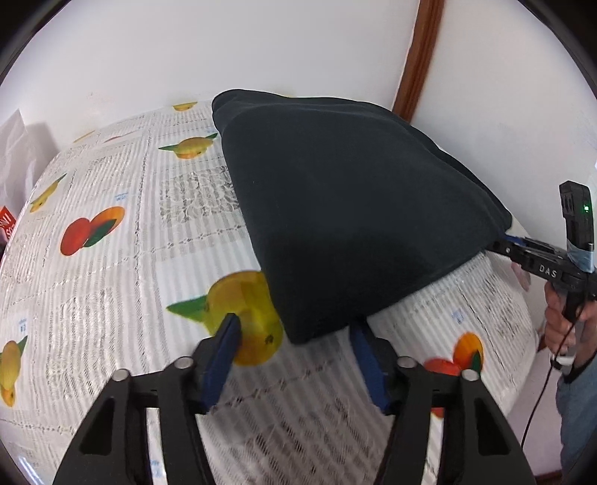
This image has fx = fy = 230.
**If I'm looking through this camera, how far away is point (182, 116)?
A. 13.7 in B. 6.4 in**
A.

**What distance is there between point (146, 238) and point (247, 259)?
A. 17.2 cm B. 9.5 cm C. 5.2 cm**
B.

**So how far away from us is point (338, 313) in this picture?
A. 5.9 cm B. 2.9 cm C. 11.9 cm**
C.

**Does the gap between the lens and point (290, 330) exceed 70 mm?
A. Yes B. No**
A.

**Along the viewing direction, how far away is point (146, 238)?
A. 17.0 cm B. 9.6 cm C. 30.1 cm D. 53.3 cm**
A.

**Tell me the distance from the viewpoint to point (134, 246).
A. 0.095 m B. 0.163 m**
B.

